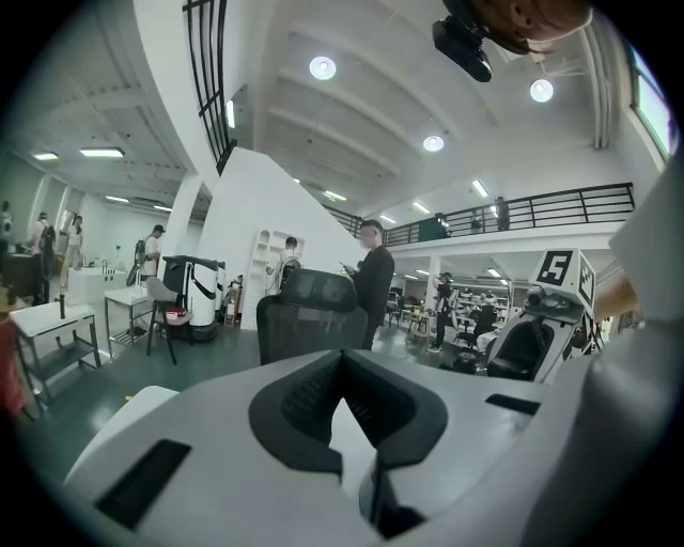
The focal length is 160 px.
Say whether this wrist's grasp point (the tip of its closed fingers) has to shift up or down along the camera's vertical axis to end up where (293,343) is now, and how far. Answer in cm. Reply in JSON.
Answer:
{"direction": "down", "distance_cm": 28.3}

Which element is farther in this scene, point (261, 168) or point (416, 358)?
point (261, 168)

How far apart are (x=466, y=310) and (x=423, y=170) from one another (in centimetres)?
581.7

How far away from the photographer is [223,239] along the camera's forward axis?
3.10 meters

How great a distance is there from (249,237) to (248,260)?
508mm

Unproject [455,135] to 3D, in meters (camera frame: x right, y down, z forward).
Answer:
(4.069, -4.731, 4.003)

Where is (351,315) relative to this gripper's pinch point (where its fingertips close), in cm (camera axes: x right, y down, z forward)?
(4.3, 18.2, 67.2)

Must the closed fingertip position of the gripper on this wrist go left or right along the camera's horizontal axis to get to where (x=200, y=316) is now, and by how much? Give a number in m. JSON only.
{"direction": "left", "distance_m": 1.981}

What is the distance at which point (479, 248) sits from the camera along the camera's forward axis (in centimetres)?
366.0

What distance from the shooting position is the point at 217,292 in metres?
2.67

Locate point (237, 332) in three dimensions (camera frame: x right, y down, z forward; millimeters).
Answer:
(-1873, 1175, 2537)

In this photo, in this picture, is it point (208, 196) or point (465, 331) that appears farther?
point (465, 331)

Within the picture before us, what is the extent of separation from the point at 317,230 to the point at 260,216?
1.44m

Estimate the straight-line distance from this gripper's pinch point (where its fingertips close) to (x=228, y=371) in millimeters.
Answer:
2207

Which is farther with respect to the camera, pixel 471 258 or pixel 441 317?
pixel 471 258

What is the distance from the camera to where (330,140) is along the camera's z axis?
18.510 feet

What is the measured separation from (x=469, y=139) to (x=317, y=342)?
7.52m

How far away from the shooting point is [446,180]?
5437mm

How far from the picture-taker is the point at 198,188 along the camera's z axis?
2215 mm

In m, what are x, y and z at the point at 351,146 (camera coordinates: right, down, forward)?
(0.426, -5.068, 5.793)

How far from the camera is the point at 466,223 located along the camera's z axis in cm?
445.1

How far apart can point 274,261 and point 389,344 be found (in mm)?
3384

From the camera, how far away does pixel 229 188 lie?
3135 millimetres

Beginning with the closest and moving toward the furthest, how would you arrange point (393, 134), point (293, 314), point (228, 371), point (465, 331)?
point (293, 314)
point (228, 371)
point (465, 331)
point (393, 134)

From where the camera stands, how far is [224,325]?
265.1 centimetres

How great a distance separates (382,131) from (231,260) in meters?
6.63

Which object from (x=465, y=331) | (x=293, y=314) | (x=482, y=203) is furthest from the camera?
(x=482, y=203)
